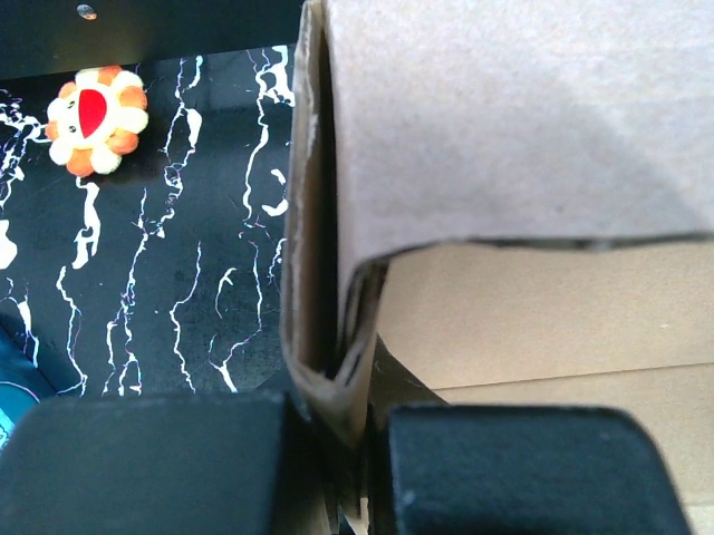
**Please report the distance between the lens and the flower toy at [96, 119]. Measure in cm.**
23.9 cm.

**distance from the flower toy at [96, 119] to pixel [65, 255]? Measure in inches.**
3.0 in.

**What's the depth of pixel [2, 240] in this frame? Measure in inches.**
9.5 in.

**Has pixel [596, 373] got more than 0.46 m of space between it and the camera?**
No.

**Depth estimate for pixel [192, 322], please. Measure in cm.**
22.6 cm.

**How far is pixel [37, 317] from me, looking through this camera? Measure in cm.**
22.8 cm.

